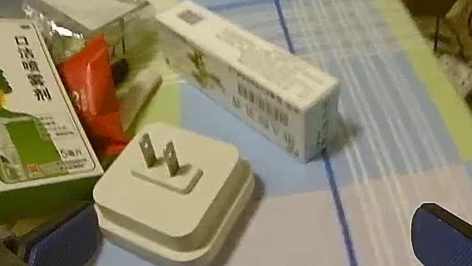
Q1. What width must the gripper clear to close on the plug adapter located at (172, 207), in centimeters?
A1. 6.3 cm

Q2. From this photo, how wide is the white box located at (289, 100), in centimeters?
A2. 4.5 cm

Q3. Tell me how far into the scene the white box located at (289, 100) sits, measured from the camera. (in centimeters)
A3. 22.8 cm

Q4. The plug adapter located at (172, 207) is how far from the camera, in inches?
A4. 7.9 in

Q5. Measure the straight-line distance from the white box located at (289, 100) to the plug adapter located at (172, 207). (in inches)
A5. 2.9 in

